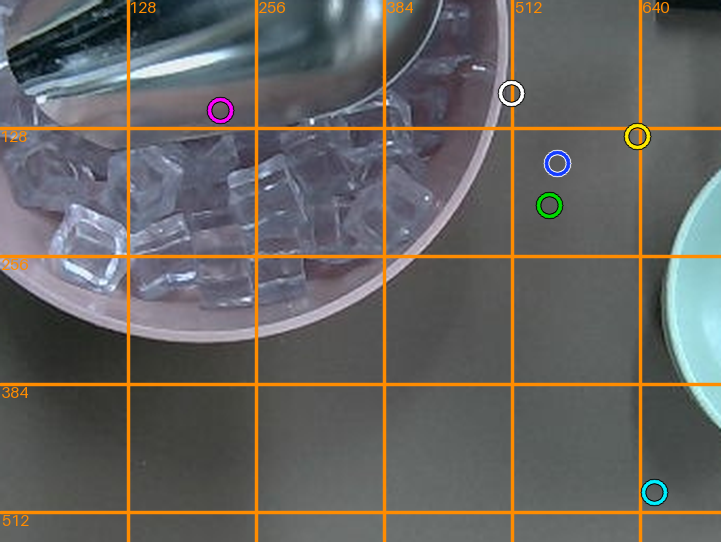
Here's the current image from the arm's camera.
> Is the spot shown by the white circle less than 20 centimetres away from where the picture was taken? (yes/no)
no
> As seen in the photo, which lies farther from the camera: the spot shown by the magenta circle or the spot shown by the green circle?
the spot shown by the green circle
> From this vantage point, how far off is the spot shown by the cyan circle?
around 40.1 centimetres
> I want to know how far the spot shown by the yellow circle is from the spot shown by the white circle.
around 5.7 centimetres
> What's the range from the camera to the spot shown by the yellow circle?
around 41.9 centimetres
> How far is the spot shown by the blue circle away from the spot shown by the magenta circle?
around 15.5 centimetres
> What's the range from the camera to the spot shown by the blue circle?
around 41.8 centimetres
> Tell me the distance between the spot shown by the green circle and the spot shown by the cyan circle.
around 12.9 centimetres
